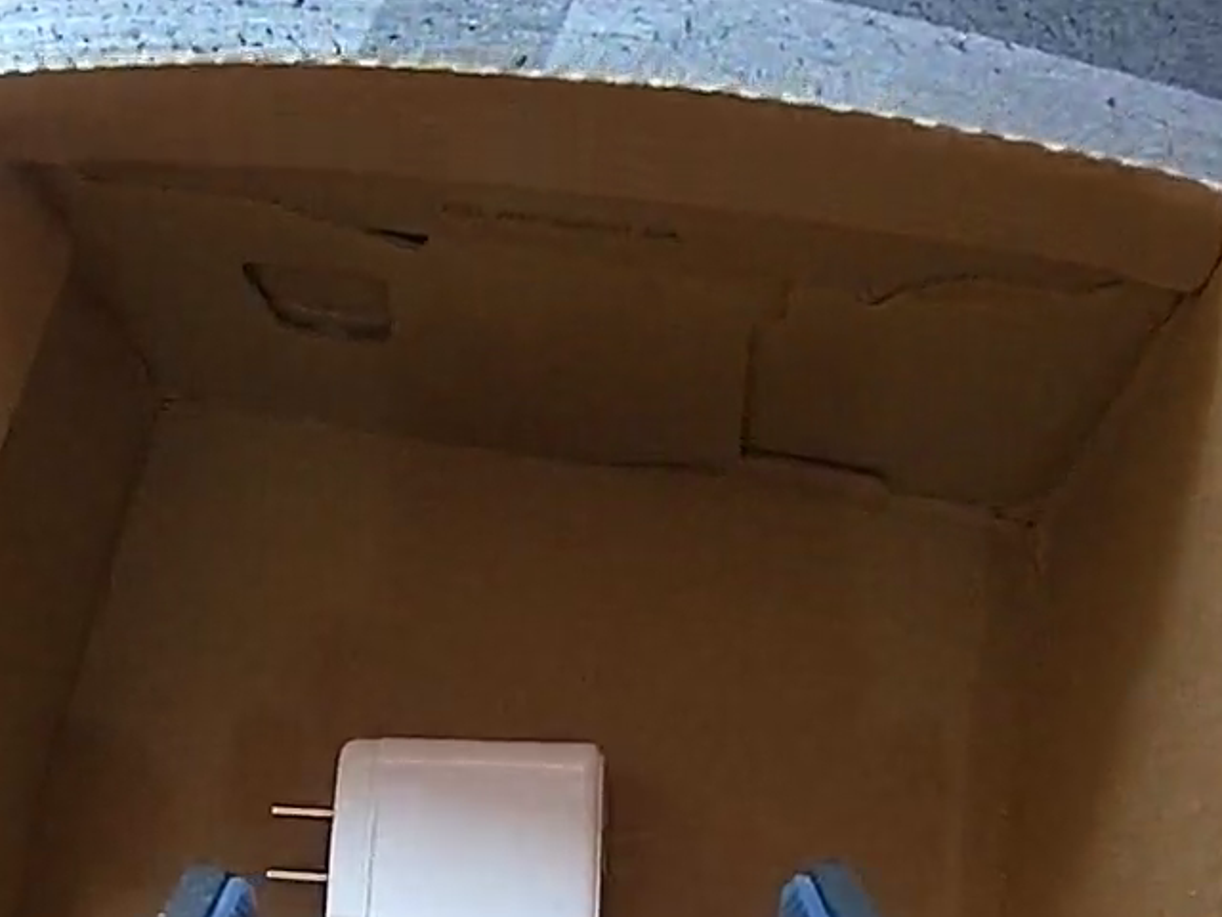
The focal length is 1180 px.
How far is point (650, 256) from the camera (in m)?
0.192
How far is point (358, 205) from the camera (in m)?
0.197
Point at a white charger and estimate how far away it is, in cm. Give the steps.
Pixel: (466, 845)
Opposite edges: (330, 848), (601, 856)
Span in pixels = sqrt((601 - 330)^2 + (856 - 848)^2) = 271 px
True span: about 5.0 cm
Depth = focal length * true span / span in pixels = 1180 * 5.0 / 271 = 21.8 cm
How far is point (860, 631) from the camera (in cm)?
24.4
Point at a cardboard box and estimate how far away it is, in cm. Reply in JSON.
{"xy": [827, 465], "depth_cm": 24.6}
